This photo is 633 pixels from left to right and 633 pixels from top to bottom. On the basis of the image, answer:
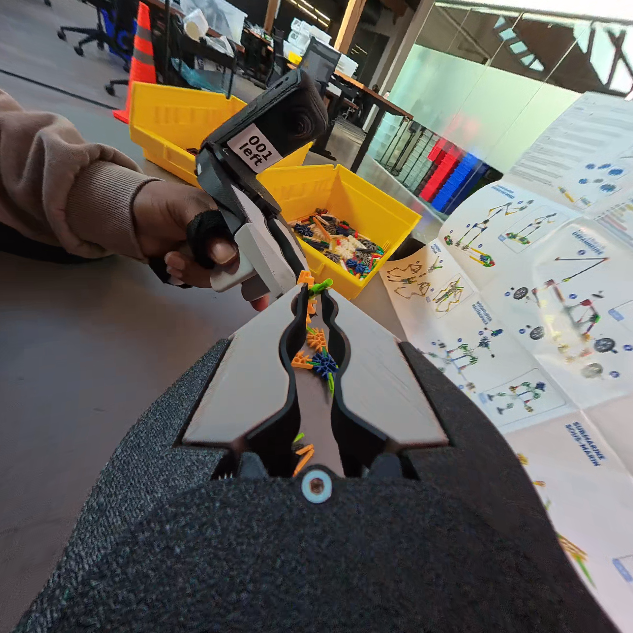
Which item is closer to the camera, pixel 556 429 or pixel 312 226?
pixel 556 429

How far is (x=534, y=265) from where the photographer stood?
1.144 ft

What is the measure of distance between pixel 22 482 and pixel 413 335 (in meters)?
0.425

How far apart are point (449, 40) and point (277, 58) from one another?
3.065 metres

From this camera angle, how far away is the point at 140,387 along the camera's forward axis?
0.214 m

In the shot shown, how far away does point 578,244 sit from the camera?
0.326 metres

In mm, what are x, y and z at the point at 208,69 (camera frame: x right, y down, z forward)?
(-873, -1999, 2146)

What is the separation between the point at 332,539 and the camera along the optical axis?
4.5 centimetres

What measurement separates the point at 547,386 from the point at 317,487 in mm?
359

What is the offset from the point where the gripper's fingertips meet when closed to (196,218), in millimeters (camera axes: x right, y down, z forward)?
(-81, -52, 27)

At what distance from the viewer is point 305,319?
120 mm

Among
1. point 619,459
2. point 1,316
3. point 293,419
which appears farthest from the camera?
point 619,459

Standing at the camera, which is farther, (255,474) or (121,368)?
(121,368)

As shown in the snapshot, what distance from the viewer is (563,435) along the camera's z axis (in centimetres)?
27.6

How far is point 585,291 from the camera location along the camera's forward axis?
306mm

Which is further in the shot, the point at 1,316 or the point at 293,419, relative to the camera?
the point at 1,316

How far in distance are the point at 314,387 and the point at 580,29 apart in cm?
520.1

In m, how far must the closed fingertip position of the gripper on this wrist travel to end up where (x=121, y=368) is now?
0.182

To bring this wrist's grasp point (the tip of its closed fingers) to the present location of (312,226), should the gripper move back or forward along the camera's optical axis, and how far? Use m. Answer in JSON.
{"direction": "forward", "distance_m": 0.378}

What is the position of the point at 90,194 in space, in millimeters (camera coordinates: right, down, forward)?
(-188, -102, 221)

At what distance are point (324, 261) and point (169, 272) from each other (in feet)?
0.661

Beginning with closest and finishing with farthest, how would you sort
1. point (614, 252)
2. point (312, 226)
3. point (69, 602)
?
point (69, 602), point (614, 252), point (312, 226)

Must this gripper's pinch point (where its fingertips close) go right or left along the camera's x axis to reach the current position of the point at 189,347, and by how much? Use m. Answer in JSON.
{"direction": "left", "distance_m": 0.122}

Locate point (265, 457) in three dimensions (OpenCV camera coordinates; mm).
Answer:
(-14, 37, 71)

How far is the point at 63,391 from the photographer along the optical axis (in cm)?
19.1

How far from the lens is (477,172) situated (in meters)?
4.113

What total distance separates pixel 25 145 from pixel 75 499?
0.268 meters
